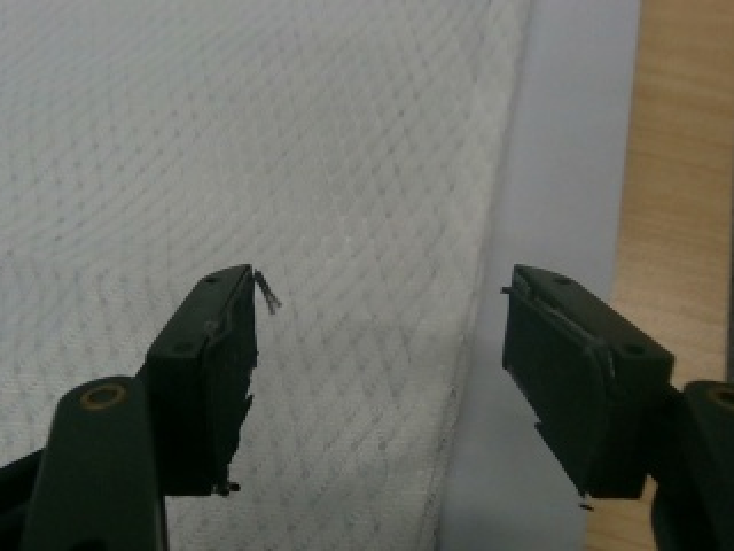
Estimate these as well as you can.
Can you see the pale sheet? (Y/N)
Y
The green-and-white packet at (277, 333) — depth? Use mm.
I don't see a green-and-white packet.
